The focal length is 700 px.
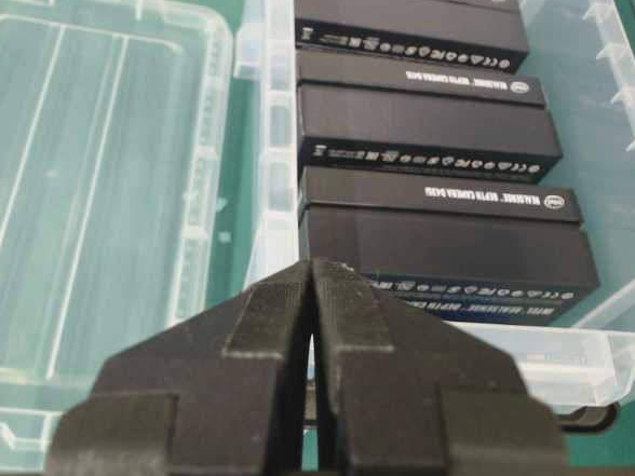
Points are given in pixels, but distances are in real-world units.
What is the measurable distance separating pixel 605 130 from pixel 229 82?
0.827ft

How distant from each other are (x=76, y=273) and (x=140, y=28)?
19.8 centimetres

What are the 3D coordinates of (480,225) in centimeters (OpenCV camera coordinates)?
(7.7, -0.6, 33.4)

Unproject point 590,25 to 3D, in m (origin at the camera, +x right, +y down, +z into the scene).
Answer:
(0.145, -0.113, 0.374)

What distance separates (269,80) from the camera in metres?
0.293

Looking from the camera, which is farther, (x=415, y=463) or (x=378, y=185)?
(x=378, y=185)

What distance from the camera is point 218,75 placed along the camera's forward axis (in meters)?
0.488

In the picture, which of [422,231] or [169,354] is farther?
[422,231]

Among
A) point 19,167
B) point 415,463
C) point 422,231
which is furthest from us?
point 19,167

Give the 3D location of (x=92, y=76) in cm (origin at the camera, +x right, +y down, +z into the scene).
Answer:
(-14.9, -10.7, 46.5)

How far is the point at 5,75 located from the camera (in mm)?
451

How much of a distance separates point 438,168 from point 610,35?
0.365ft

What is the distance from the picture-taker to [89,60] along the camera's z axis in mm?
471

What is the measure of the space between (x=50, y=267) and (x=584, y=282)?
281mm

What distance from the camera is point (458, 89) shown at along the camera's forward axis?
0.378 metres

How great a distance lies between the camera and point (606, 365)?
25.9 centimetres

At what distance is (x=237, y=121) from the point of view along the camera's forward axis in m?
0.472

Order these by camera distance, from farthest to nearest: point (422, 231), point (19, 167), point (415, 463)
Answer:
point (19, 167) → point (422, 231) → point (415, 463)

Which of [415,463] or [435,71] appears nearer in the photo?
[415,463]

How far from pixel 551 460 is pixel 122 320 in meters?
0.342

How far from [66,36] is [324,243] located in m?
0.278

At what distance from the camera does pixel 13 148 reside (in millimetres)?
424

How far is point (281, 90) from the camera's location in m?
0.291
